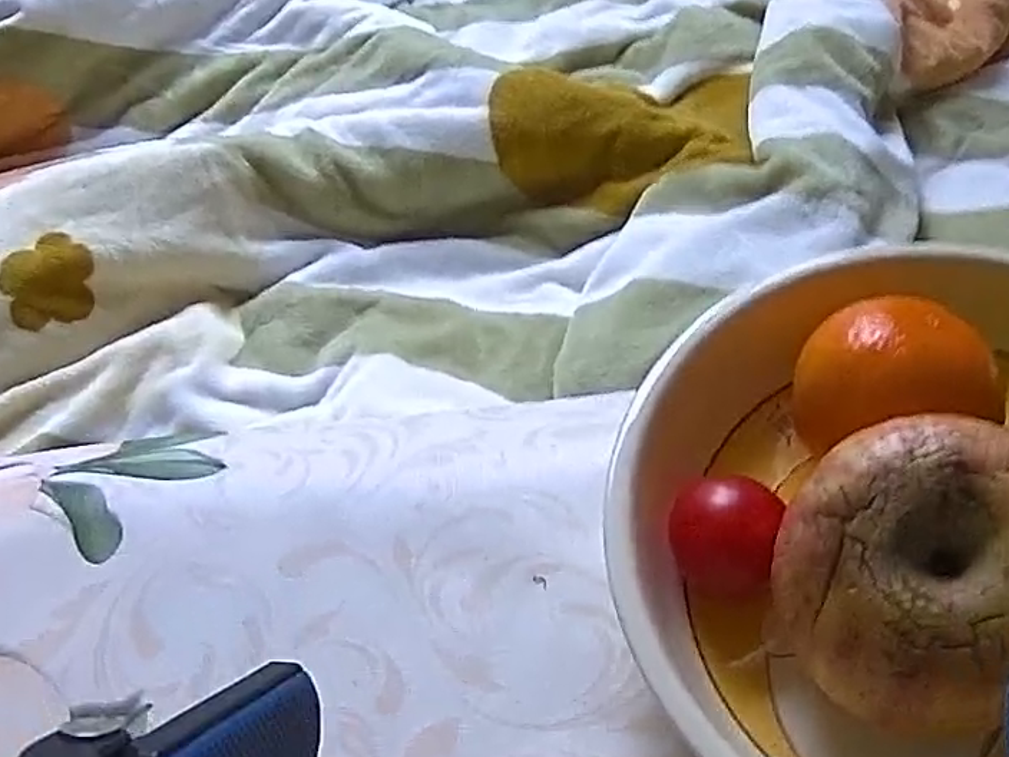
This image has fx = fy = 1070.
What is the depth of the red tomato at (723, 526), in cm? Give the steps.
Physical span ≈ 2.9 cm
Edge pixels: (707, 598), (735, 476)
Span in pixels = √((735 - 707)² + (598 - 476)²) = 125 px
Depth = focal length · physical span / span in pixels = 1070 · 2.9 / 125 = 24.8 cm
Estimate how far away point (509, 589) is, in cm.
26.9
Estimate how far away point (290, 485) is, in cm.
29.1
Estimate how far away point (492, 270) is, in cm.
61.5
